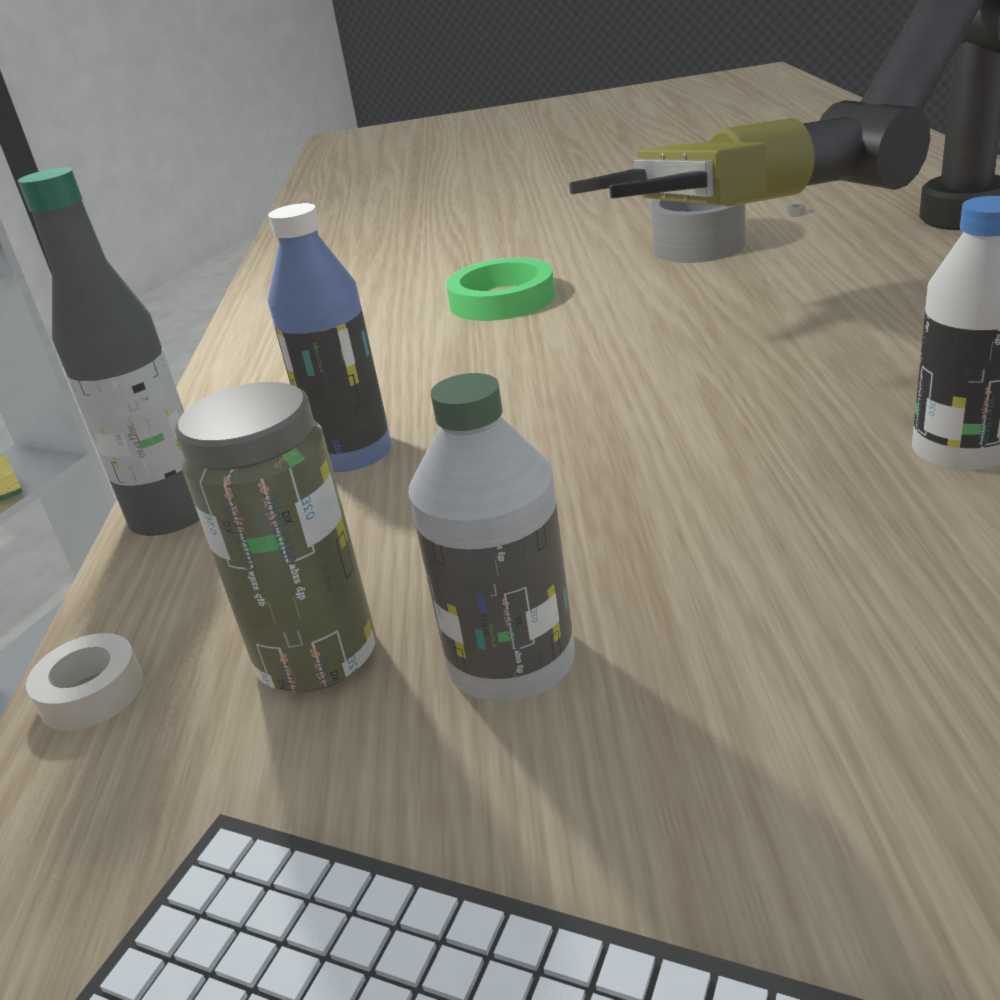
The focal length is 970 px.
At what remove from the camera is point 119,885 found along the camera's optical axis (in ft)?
1.35

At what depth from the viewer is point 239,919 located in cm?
37.0

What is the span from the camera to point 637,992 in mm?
325

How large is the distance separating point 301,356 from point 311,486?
226 mm

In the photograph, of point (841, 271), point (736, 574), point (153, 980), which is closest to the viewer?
point (153, 980)

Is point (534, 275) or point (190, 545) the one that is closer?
point (190, 545)

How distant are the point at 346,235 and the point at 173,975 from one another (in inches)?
39.04

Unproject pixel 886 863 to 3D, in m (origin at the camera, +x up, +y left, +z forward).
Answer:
(-0.139, -0.148, 0.372)

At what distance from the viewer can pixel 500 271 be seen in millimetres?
965

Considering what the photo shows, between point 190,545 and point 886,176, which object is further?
point 886,176

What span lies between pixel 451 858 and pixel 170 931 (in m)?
0.11

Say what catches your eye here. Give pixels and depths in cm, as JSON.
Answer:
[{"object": "bottle", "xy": [491, 547], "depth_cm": 42.5}]

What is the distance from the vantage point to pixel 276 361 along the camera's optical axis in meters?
0.89

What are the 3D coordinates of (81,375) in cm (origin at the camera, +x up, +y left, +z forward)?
(7.6, 25.5, 59.3)

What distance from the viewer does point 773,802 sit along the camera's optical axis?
40.2 cm

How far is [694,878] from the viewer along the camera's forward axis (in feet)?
1.24

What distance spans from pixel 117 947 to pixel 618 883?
0.634 feet

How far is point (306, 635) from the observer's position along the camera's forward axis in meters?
0.47
